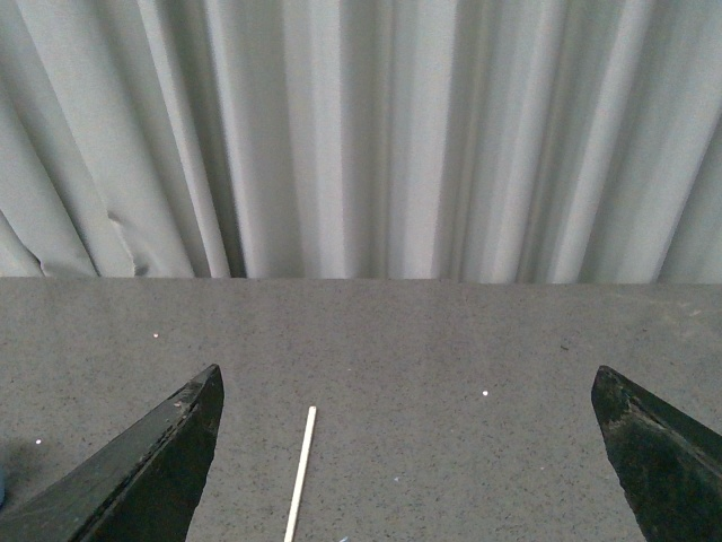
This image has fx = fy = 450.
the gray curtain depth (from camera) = 23.7 inches
